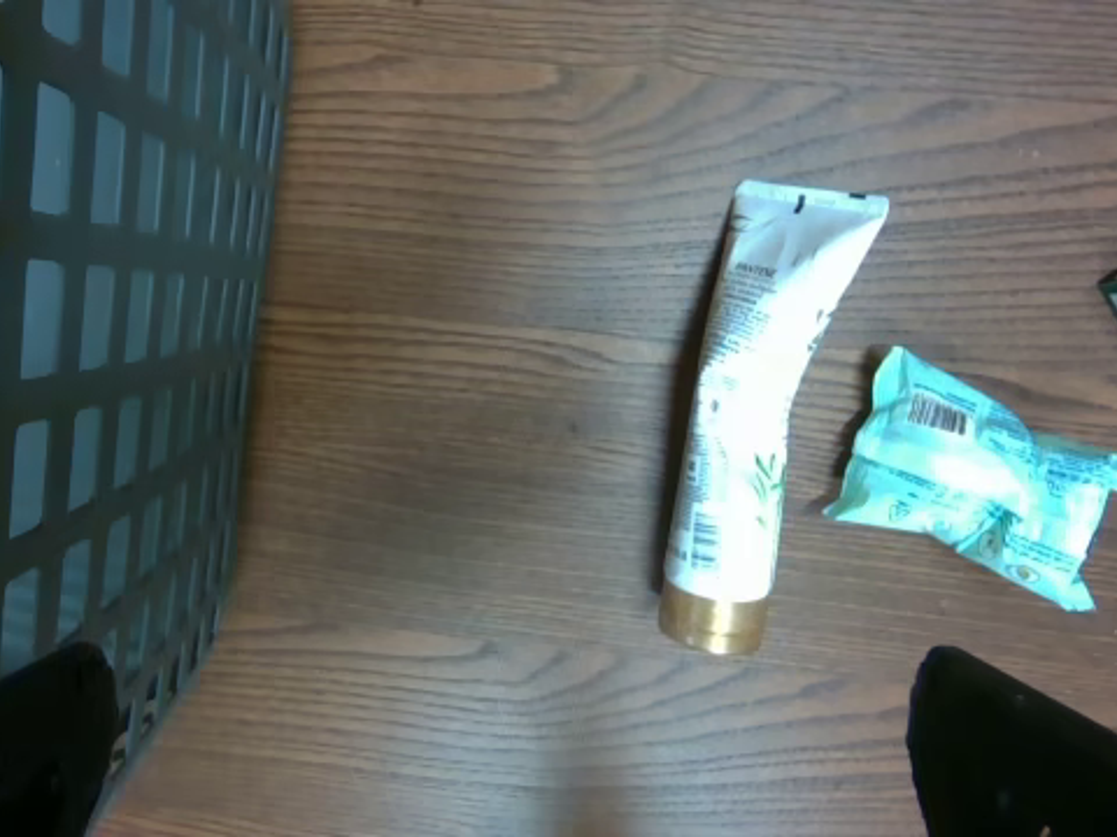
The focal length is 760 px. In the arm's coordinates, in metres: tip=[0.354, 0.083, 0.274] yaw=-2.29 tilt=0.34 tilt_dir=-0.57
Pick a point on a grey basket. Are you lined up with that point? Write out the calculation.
Grey basket: pixel (15, 277)
Where the gripper would land: (529, 423)
Offset right in the image: about -0.103 m
Offset up in the image: about 0.056 m
Image right, in the arm's axes = (cos(yaw), sin(yaw)) = (cos(-2.29), sin(-2.29)) = (-0.659, -0.752)
Image up, in the arm's axes = (-sin(yaw), cos(yaw)) = (0.752, -0.659)
Move = offset right * image right + offset up * image up = -0.103 * (-0.659, -0.752) + 0.056 * (0.752, -0.659) = (0.110, 0.041) m
New position = tip + move = (0.354, 0.083) + (0.110, 0.041) = (0.464, 0.124) m
Length of the move = sqrt(0.110^2 + 0.041^2) = 0.117 m
Lined up (within 0.02 m)? 0.117 >= 0.02, so no
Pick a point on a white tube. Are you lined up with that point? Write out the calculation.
White tube: pixel (801, 235)
Where the gripper would land: (529, 423)
Offset right in the image: about 0.112 m
Offset up in the image: about 0.085 m
Image right, in the arm's axes = (cos(yaw), sin(yaw)) = (cos(-2.29), sin(-2.29)) = (-0.659, -0.752)
Image up, in the arm's axes = (-sin(yaw), cos(yaw)) = (0.752, -0.659)
Move = offset right * image right + offset up * image up = 0.112 * (-0.659, -0.752) + 0.085 * (0.752, -0.659) = (-0.010, -0.140) m
New position = tip + move = (0.354, 0.083) + (-0.010, -0.140) = (0.344, -0.057) m
Length of the move = sqrt((-0.010)^2 + (-0.140)^2) = 0.140 m
Lined up (within 0.02 m)? 0.140 >= 0.02, so no
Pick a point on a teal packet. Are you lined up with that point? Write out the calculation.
Teal packet: pixel (971, 480)
Where the gripper would land: (529, 423)
Offset right in the image: about 0.191 m
Offset up in the image: about -0.016 m
Image right, in the arm's axes = (cos(yaw), sin(yaw)) = (cos(-2.29), sin(-2.29)) = (-0.659, -0.752)
Image up, in the arm's axes = (-sin(yaw), cos(yaw)) = (0.752, -0.659)
Move = offset right * image right + offset up * image up = 0.191 * (-0.659, -0.752) + (-0.016) * (0.752, -0.659) = (-0.138, -0.133) m
New position = tip + move = (0.354, 0.083) + (-0.138, -0.133) = (0.216, -0.050) m
Length of the move = sqrt((-0.138)^2 + (-0.133)^2) = 0.192 m
Lined up (within 0.02 m)? 0.192 >= 0.02, so no
